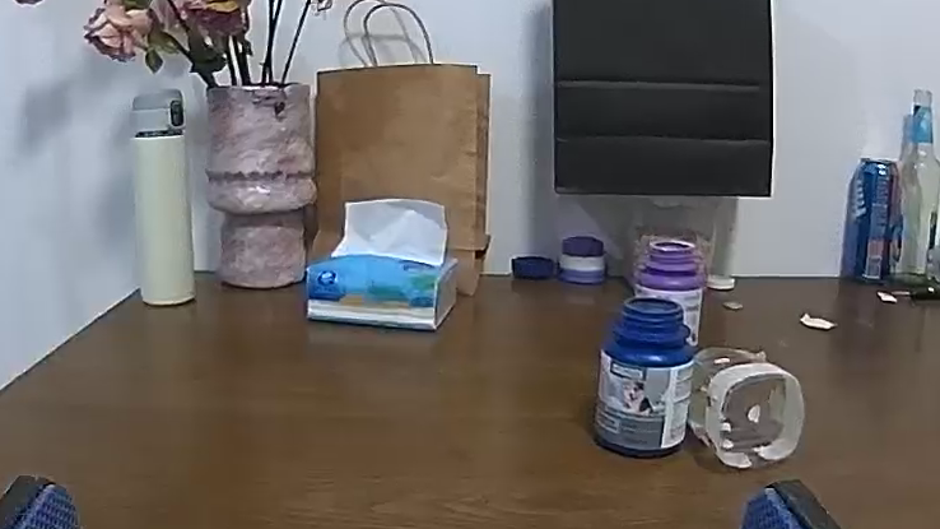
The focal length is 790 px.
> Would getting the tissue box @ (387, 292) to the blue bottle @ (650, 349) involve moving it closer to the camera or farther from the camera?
closer
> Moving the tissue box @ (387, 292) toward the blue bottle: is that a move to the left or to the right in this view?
right
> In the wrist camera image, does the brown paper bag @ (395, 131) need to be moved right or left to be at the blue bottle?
right
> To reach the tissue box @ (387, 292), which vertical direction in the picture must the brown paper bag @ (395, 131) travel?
down
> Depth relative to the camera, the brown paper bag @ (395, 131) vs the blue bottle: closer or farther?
farther
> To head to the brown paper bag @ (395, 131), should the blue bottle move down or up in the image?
up
